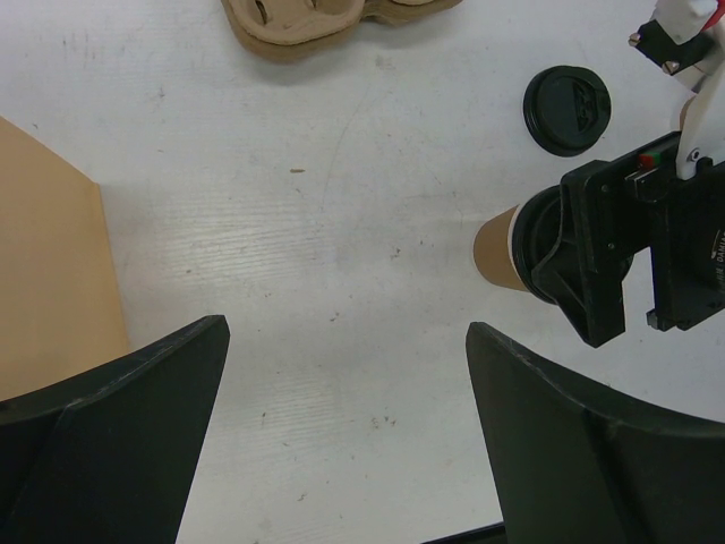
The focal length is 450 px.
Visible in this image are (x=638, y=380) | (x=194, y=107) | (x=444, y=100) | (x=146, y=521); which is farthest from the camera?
(x=638, y=380)

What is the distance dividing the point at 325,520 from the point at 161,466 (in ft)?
1.07

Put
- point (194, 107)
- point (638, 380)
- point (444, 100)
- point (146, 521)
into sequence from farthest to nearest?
1. point (638, 380)
2. point (444, 100)
3. point (194, 107)
4. point (146, 521)

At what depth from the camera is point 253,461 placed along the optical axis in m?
0.37

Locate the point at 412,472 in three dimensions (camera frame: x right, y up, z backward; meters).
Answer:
(0.048, -0.177, -0.402)

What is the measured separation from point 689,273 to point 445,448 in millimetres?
267

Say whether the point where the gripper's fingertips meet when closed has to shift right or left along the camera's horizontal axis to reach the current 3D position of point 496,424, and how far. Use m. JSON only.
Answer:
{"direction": "right", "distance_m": 0.041}

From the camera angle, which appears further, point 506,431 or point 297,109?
point 297,109

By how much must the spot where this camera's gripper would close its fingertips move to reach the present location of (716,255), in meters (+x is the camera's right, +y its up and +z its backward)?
(0.160, 0.026, -0.042)

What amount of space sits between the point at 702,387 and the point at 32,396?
0.59m

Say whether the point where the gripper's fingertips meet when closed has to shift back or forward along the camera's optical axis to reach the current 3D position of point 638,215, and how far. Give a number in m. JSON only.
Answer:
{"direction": "forward", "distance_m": 0.063}

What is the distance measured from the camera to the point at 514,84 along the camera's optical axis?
1.424 ft

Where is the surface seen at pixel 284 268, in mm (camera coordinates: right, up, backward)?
(-64, 8, -380)

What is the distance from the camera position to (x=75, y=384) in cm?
8.8

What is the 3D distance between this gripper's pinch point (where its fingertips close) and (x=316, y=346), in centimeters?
24.1

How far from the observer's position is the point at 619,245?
214 millimetres

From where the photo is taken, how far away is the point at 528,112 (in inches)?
16.87

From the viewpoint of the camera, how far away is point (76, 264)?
10.81 inches

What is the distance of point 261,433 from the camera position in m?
0.37

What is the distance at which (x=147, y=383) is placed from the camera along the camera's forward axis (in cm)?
9.6

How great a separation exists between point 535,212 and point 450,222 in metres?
0.11

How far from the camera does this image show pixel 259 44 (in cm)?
32.3

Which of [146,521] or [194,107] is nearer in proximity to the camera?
[146,521]

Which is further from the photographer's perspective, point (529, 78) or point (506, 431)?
point (529, 78)

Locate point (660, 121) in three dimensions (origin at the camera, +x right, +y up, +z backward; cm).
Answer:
(32.3, 16.7, -47.3)

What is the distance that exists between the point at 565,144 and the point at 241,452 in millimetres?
409

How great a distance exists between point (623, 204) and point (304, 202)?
0.818 feet
